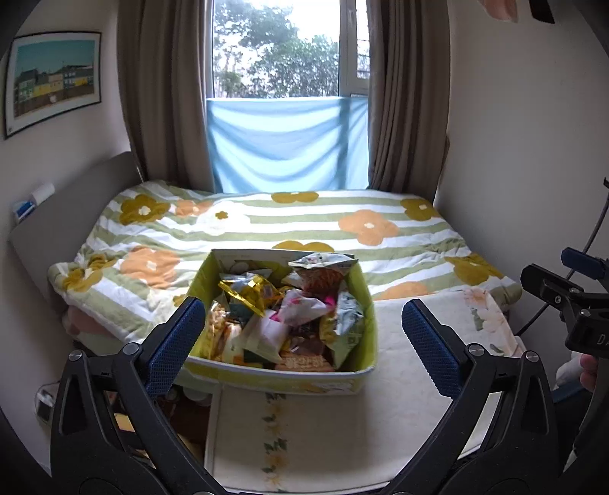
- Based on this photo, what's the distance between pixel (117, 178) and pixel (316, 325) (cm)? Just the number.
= 150.9
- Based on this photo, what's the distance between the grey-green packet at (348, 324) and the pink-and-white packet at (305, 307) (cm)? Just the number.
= 7.8
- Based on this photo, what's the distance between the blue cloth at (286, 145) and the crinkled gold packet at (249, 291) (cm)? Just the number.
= 133.8
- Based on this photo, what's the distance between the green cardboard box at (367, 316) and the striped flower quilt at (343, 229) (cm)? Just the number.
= 78.6
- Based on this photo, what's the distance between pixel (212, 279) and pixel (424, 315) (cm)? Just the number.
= 45.3
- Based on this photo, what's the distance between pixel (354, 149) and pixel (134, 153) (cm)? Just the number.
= 153.4
